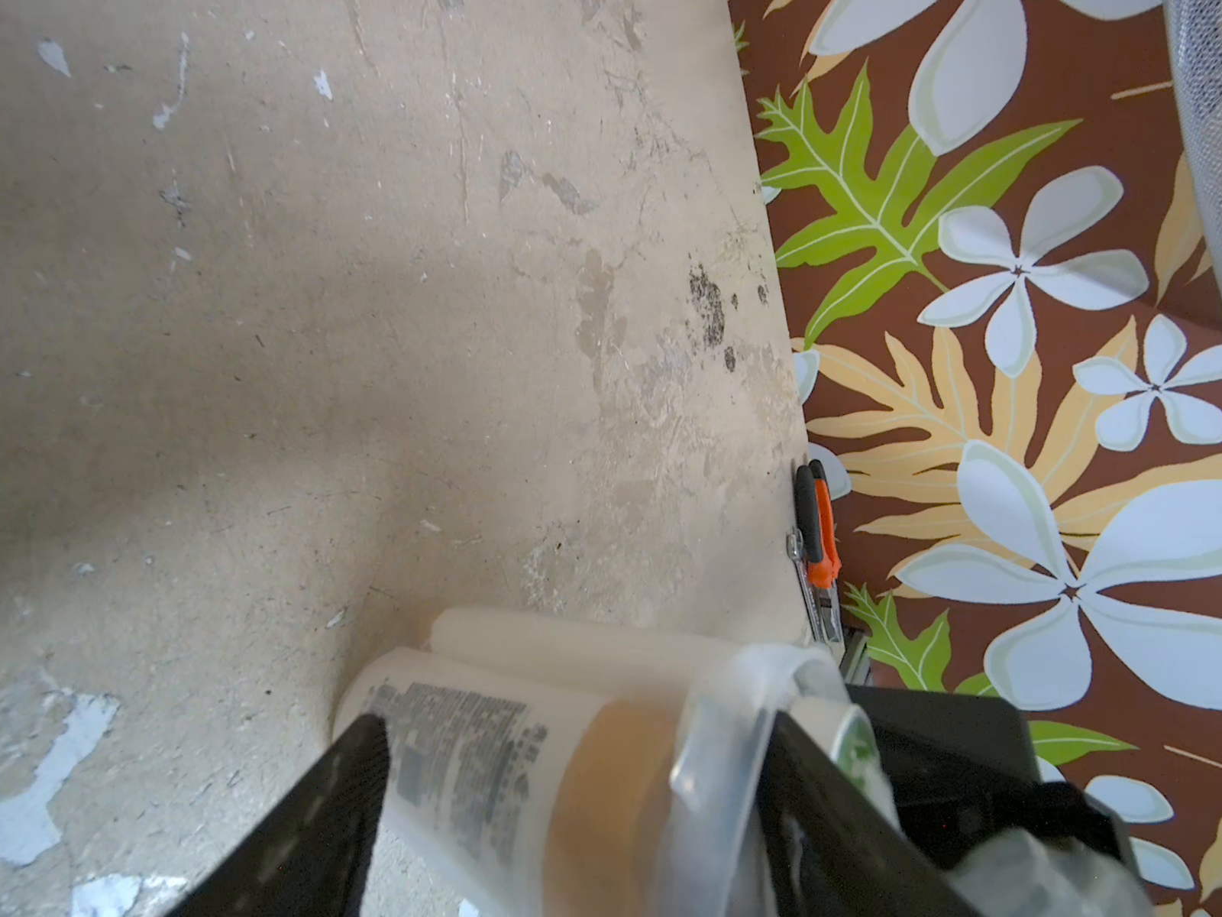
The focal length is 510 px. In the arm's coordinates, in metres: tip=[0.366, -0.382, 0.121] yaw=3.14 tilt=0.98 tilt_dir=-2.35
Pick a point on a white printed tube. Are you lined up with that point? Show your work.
White printed tube: at (467, 754)
Spot straight below the gripper: (336, 657)
Gap right in the image ≈ 0.003 m
Gap up in the image ≈ -0.013 m
Image right, in the arm's axes = (cos(yaw), sin(yaw)) = (cos(3.14), sin(3.14)) = (-1.000, 0.002)
Image up, in the arm's axes = (-sin(yaw), cos(yaw)) = (-0.002, -1.000)
Move = gap right * image right + gap up * image up = 0.003 * (-1.000, 0.002) + (-0.013) * (-0.002, -1.000) = (-0.003, 0.013) m
Target = tip + move = (0.366, -0.382) + (-0.003, 0.013) = (0.363, -0.369) m
Distance to move = sqrt((-0.003)^2 + 0.013^2) = 0.013 m
Lined up (within 0.02 m)? 0.013 < 0.02, so yes
